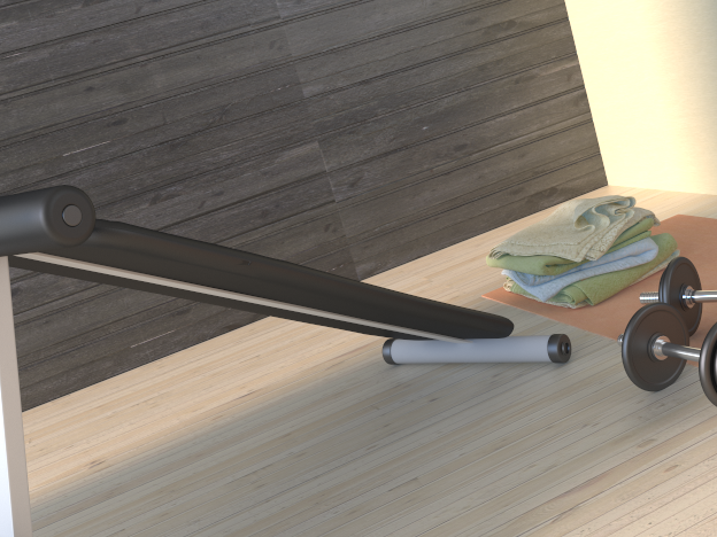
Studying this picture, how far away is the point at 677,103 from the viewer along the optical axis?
321 centimetres

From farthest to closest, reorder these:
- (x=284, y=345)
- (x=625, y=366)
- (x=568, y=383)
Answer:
(x=284, y=345)
(x=568, y=383)
(x=625, y=366)

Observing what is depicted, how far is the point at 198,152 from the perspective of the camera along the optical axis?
318 centimetres

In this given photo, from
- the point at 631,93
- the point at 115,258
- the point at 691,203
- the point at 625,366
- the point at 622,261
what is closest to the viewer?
the point at 115,258

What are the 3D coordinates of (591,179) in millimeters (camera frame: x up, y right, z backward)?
(328, 858, -3710)

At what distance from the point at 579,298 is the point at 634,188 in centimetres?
119

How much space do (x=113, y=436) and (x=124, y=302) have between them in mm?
609

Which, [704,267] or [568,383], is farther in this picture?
[704,267]

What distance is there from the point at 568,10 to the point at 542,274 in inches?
55.7

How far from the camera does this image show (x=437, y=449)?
2027 millimetres

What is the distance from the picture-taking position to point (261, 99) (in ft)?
10.6

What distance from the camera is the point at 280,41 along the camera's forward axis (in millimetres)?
3229

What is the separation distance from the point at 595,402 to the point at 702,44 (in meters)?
1.48

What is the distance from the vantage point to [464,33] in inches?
136

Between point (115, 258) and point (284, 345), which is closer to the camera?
point (115, 258)

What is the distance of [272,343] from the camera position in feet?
9.96

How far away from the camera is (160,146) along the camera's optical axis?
3145mm

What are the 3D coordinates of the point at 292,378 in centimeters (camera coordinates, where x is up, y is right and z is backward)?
(-29, -17, -269)

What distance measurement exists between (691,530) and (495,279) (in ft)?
5.06

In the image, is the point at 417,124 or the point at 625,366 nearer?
the point at 625,366

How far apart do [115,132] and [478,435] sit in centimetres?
161

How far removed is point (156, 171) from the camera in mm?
3145

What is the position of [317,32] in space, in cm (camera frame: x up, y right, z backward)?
(76, -13, -327)
